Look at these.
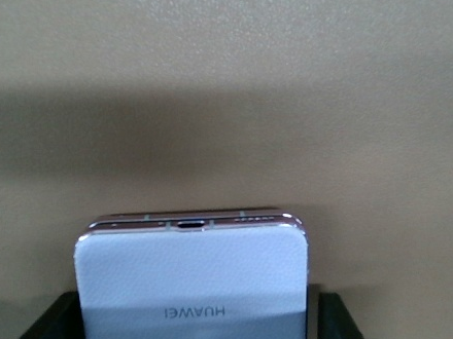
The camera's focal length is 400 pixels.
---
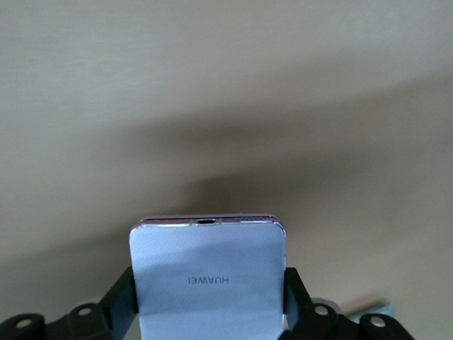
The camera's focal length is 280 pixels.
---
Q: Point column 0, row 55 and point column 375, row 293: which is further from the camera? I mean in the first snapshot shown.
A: point column 375, row 293
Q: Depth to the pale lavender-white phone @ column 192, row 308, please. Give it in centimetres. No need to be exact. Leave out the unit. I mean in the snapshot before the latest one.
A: 13
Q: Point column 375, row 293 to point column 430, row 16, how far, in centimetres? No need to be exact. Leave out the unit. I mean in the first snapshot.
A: 10
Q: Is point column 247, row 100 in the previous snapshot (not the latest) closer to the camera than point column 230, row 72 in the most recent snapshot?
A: Yes.
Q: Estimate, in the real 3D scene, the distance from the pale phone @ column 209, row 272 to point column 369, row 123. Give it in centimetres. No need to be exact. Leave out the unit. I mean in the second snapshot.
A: 22
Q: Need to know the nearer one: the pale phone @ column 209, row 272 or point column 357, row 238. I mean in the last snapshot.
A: pale phone @ column 209, row 272
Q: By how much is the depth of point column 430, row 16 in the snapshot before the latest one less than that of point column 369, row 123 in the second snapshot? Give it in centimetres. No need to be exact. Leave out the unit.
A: 14
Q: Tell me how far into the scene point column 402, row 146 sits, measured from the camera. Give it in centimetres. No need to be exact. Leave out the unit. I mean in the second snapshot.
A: 28
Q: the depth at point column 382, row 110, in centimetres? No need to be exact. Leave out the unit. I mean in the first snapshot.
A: 14
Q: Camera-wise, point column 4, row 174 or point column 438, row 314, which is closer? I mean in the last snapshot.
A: point column 4, row 174
